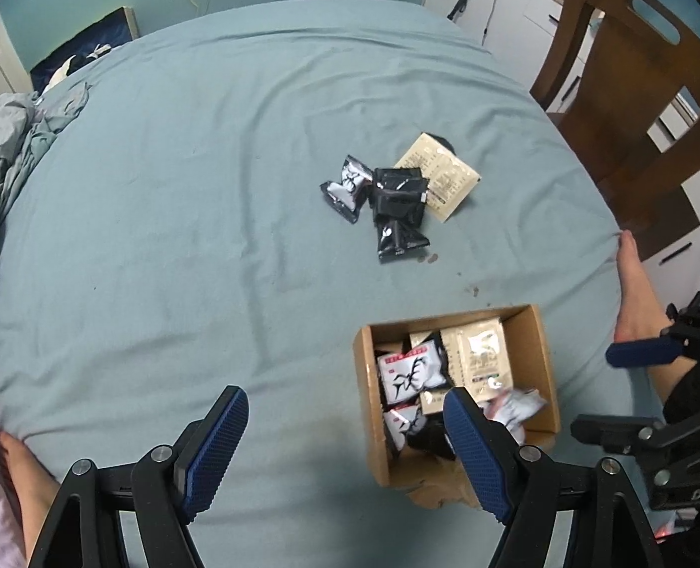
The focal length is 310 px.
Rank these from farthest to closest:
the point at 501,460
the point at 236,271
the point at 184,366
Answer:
the point at 236,271
the point at 184,366
the point at 501,460

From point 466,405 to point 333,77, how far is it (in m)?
0.517

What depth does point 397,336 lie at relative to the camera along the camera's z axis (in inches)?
10.95

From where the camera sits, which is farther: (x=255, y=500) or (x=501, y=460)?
(x=255, y=500)

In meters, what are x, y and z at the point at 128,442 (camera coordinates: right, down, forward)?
(-0.227, 0.157, 0.224)

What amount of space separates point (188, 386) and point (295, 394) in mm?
106

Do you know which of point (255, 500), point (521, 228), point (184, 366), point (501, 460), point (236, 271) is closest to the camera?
point (501, 460)

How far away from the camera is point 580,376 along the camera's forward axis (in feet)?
0.999

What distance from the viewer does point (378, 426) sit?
20.6cm

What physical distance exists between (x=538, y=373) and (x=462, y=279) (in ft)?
0.440

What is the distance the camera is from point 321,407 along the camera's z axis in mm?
267

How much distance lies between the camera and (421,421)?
24.8 cm

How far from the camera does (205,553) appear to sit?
0.194 meters

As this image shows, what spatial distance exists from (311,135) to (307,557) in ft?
1.616

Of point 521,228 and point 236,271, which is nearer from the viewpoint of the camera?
point 236,271

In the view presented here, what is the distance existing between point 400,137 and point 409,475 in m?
0.403

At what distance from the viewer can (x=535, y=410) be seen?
202 millimetres

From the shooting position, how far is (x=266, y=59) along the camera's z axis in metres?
0.441

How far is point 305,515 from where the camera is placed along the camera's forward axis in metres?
0.227

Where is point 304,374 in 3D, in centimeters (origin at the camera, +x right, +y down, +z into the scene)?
(-4.2, 8.4, 27.6)

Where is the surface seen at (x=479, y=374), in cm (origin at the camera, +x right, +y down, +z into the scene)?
(11.9, 8.1, 25.7)

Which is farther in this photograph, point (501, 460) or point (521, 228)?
point (521, 228)

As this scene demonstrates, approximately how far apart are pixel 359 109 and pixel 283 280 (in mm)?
287
